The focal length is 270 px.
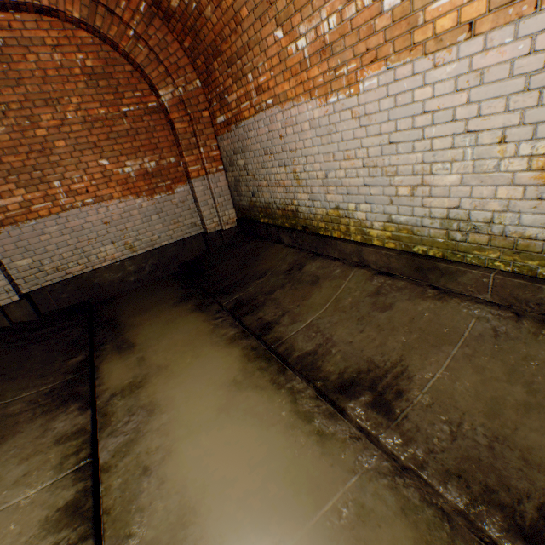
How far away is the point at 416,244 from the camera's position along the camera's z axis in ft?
8.62

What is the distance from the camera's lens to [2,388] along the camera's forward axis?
2.84 metres

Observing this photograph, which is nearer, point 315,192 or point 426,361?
point 426,361

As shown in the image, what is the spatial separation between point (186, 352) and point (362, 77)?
3.27 m

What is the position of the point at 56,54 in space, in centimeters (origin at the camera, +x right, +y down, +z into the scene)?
(-316, -318, 399)

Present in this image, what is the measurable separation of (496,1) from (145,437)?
3.81 metres

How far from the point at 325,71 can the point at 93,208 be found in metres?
4.22

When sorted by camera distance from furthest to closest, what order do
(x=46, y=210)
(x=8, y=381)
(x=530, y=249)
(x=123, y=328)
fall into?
1. (x=46, y=210)
2. (x=123, y=328)
3. (x=8, y=381)
4. (x=530, y=249)

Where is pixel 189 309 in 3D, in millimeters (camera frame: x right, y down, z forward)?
(-1239, 553, 4066)

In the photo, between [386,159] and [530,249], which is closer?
[530,249]

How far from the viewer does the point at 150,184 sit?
16.6 ft

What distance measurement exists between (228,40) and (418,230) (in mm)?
3420

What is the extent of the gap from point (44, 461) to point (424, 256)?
3564 millimetres

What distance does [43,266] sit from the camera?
14.8 feet

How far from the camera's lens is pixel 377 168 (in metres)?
2.65

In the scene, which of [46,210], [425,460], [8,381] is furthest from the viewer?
[46,210]

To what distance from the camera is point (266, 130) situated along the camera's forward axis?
150 inches

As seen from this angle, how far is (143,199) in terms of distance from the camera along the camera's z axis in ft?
16.6

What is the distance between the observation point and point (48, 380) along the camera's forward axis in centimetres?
295

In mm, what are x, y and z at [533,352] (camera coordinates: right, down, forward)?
(1724, 532, 1800)

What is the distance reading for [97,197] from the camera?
468 centimetres

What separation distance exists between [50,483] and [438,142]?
3.78 meters

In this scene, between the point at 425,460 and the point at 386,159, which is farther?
the point at 386,159
